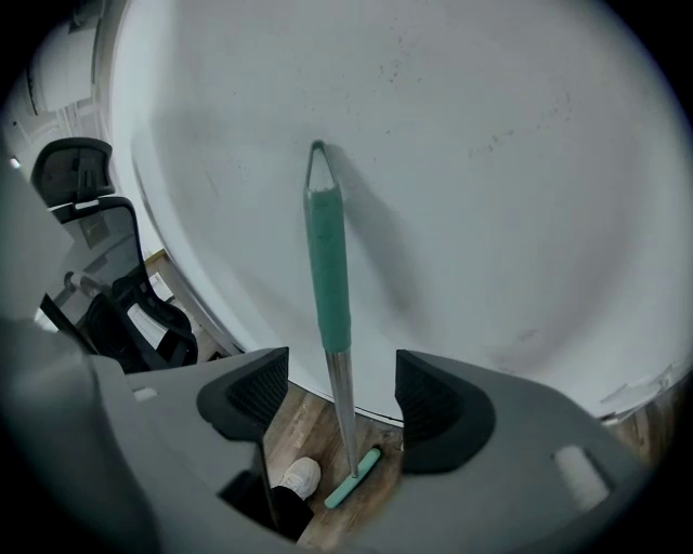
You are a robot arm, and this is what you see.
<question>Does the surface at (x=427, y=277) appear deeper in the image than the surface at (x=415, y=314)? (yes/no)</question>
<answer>No.</answer>
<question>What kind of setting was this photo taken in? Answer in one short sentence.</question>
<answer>It is an indoor, office-like room with a wood-look floor.</answer>
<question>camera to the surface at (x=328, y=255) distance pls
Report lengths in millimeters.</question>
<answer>79 mm.</answer>
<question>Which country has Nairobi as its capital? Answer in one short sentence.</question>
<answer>Nairobi is the capital of Kenya.</answer>
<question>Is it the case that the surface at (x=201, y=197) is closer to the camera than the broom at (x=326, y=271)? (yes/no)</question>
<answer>No.</answer>
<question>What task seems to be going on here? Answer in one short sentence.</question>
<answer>The gripper seems to be lined up to grasp the long tool with the green grip.</answer>
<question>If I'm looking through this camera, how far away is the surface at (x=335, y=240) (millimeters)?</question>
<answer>80 mm.</answer>
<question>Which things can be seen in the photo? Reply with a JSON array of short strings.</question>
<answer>["long tool with a green grip, metal shaft and green head", "large white surface with a curved edge", "black office chair", "white shoe", "wood-look floor", "gripper jaws with black pads"]</answer>
